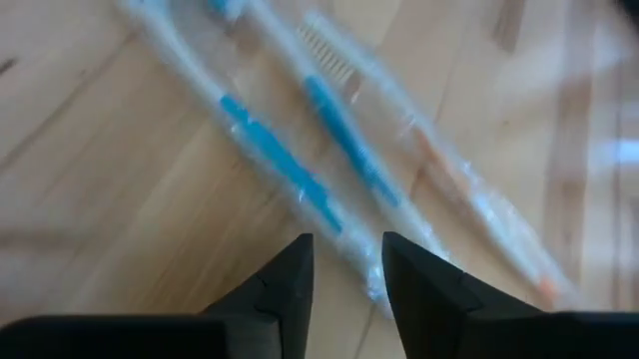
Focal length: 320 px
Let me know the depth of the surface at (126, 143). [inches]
approximately 3.8 inches
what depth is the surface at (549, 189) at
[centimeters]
approximately 19.7 centimeters
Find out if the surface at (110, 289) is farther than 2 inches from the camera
yes
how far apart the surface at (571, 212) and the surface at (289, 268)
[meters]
approximately 0.209 meters
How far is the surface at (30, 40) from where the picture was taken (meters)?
approximately 0.092 meters
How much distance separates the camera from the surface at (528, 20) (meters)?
approximately 0.234 meters
